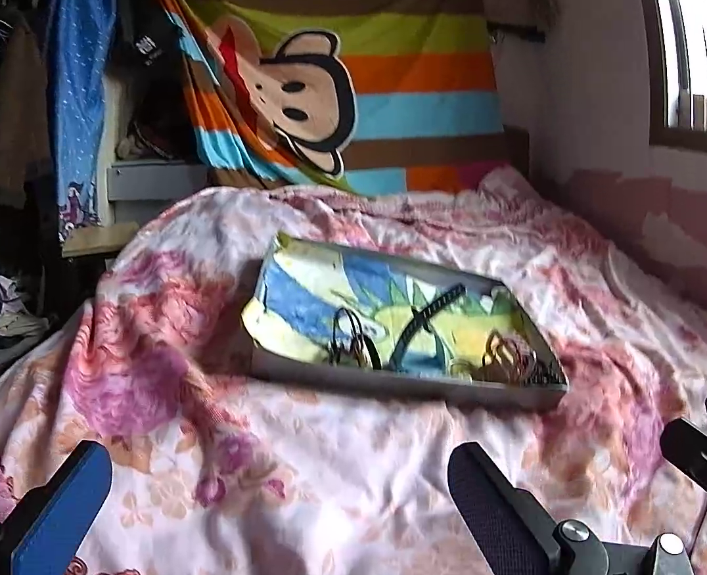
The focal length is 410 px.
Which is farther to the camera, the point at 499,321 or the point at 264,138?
the point at 264,138

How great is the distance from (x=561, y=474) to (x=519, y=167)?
193.7 cm

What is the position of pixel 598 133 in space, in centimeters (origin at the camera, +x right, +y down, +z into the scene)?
(109.9, -68.8, 145.2)

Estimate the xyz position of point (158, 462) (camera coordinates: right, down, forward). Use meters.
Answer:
(-0.126, 0.115, 0.227)

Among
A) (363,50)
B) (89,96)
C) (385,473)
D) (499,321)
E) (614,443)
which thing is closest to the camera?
(385,473)

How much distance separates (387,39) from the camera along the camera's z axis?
1.590m

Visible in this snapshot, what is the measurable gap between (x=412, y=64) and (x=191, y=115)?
1040 mm

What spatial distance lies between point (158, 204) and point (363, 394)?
1.279 m

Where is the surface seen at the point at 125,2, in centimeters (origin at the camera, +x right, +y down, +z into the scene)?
(-70.6, -101.8, 97.0)

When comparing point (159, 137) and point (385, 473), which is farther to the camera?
point (159, 137)

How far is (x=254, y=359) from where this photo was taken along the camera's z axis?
344mm

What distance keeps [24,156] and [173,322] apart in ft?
2.538

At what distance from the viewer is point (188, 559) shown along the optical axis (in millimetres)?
176

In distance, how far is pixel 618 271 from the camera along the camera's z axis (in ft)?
3.422

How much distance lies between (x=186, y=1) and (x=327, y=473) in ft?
5.768

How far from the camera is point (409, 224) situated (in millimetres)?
1348

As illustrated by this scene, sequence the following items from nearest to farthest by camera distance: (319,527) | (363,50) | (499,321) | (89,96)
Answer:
(319,527) → (499,321) → (89,96) → (363,50)

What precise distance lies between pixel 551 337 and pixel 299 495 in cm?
46.9

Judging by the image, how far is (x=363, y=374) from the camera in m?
0.352

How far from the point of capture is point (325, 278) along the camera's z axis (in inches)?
21.23

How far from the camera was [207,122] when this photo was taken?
125.7cm

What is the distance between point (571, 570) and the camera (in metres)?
0.055

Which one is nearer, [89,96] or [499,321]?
[499,321]
